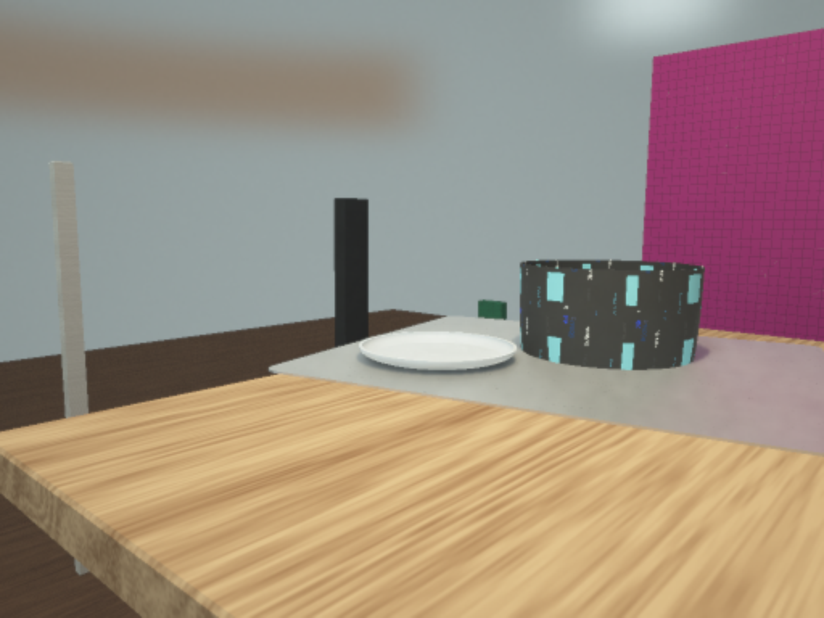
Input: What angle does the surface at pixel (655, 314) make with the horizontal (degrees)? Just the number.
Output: 88
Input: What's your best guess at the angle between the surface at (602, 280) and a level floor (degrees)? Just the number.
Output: 90
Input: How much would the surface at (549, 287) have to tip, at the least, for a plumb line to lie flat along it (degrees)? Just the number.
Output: 1
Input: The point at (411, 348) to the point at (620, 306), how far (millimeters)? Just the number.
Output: 197
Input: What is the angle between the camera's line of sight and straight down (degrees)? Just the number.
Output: 82
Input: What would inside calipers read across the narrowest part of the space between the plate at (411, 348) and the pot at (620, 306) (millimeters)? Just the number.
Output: 15
